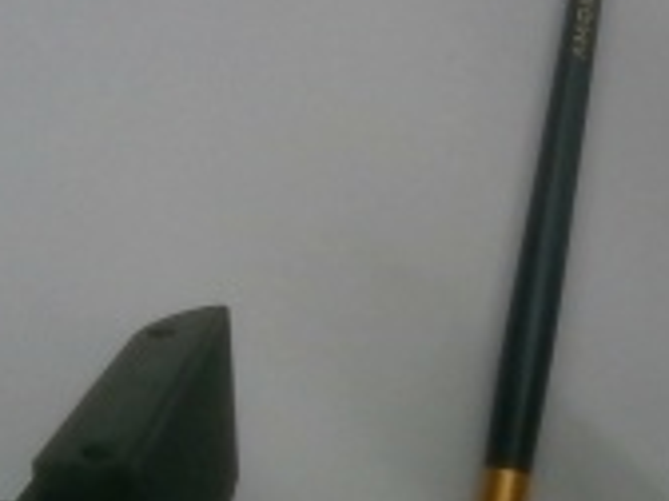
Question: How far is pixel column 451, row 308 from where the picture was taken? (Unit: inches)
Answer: 5.8

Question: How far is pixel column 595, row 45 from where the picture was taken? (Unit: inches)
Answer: 6.2

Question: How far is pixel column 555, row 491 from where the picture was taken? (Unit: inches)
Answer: 5.4

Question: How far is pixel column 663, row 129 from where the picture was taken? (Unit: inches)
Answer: 6.1

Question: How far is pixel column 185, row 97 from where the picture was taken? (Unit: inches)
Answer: 6.5

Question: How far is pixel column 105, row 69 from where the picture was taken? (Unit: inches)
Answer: 6.6

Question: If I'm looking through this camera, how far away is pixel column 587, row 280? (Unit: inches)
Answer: 5.8

